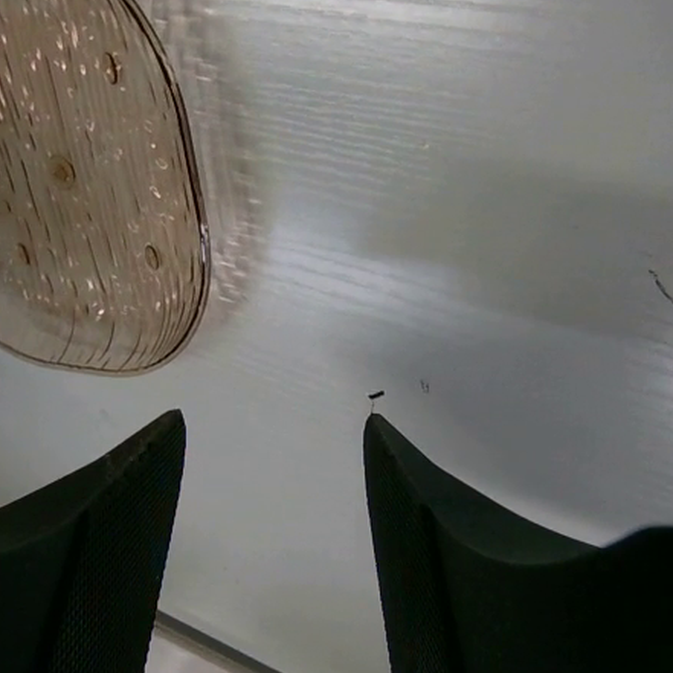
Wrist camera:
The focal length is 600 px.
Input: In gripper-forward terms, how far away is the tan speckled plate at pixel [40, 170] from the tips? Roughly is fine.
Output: I'd say 4 in.
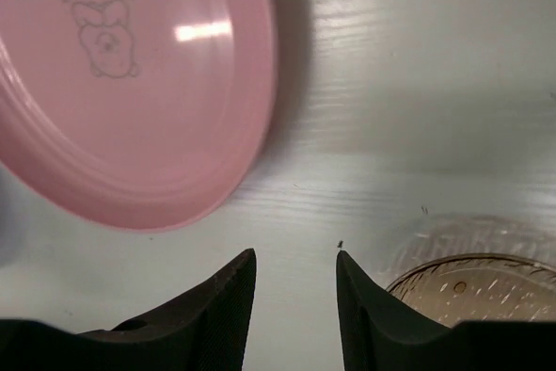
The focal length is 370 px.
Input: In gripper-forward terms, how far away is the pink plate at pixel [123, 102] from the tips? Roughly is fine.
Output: I'd say 4 in.
